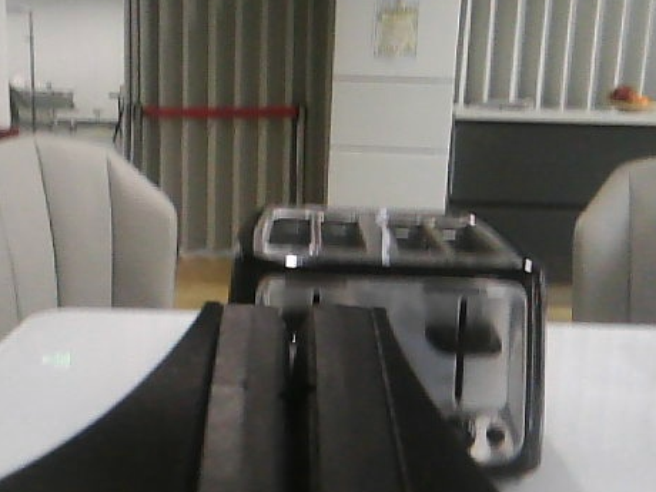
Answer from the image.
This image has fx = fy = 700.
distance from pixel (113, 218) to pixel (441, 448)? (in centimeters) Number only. 165.7
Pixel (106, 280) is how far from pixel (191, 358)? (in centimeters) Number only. 164.2
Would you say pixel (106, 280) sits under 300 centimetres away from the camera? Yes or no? yes
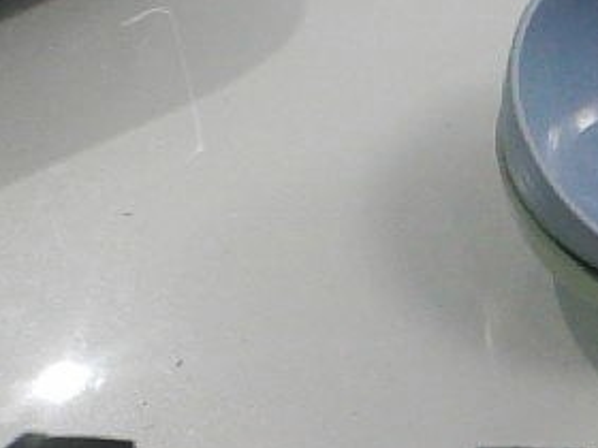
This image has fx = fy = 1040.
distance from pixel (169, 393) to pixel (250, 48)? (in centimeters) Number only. 17.5
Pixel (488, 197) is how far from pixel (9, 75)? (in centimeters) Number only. 23.0
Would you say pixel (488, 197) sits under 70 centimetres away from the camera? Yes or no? yes
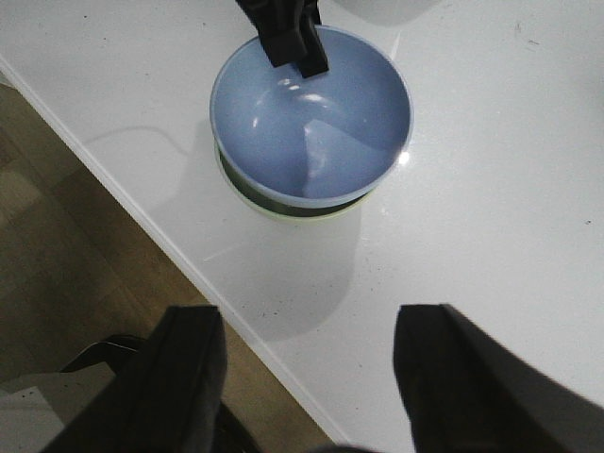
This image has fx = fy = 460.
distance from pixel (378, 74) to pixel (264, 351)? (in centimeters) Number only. 22.0
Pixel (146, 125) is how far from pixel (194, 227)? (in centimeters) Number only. 11.1
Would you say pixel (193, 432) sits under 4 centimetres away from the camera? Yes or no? no
